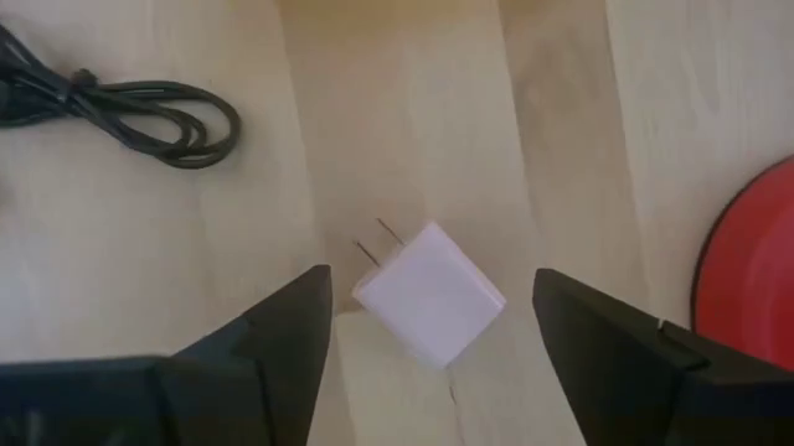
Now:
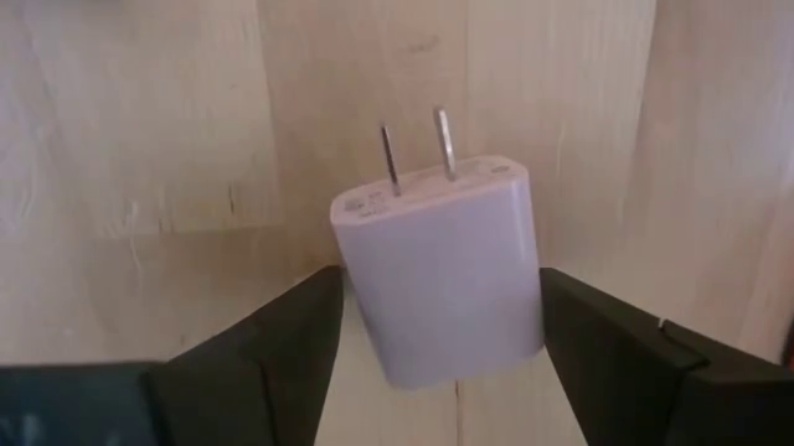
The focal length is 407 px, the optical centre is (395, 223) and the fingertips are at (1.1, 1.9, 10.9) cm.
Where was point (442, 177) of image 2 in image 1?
[398, 246]
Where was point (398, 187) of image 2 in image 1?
[379, 264]
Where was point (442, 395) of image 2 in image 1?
[440, 391]
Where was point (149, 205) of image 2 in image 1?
[250, 277]
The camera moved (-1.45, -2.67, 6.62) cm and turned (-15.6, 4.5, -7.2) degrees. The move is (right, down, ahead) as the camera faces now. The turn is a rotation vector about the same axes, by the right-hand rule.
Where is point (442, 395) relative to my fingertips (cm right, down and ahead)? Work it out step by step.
Match in image 1: (440, 391)
Lens distortion: small
With the camera's turn undone = (440, 391) rotated by (15.6, -4.5, 7.2) degrees = (393, 274)
Shift in y = 274 - 395 = -121 px
Pixels from centre = 274 - 223 = 51 px
Depth = (focal length * move down - pixels from centre * move ahead) / shift = (407 * (-2.67) - 51 * 6.62) / (-121) = (-1086.69 - 337.62) / (-121) = -1424.31 / (-121) = 11.8 cm
Right of the camera = (x - centre x) * depth / focal length = (442 - 395) * 11.8 / 407 = 1.4 cm
Down from the camera = (y - centre y) * depth / focal length = (395 - 223) * 11.8 / 407 = 5.0 cm
Offset = (right, down, depth) - fingertips = (1.4, 5.0, 11.8) - (1.1, 1.9, 10.9) = (0.3, 3.1, 0.9) cm
Between the fingers? no
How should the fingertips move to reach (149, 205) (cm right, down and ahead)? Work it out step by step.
Match in image 1: (250, 277)
Lens distortion: small
With the camera's turn undone = (250, 277) rotated by (15.6, -4.5, 7.2) degrees = (213, 144)
Shift in x = 213 - 149 = 64 px
Pixels from centre = 213 - 395 = -182 px
Depth = (focal length * move right - pixels from centre * move ahead) / shift = (407 * (-1.45) - (-182) * 6.62) / 64 = (-590.15 - (-1204.84)) / 64 = 614.69 / 64 = 9.6 cm
Right of the camera = (x - centre x) * depth / focal length = (149 - 395) * 9.6 / 407 = -5.8 cm
Down from the camera = (y - centre y) * depth / focal length = (205 - 223) * 9.6 / 407 = -0.4 cm
Offset = (right, down, depth) - fingertips = (-5.8, -0.4, 9.6) - (1.1, 1.9, 10.9) = (-6.9, -2.3, -1.3) cm
Between the fingers? no
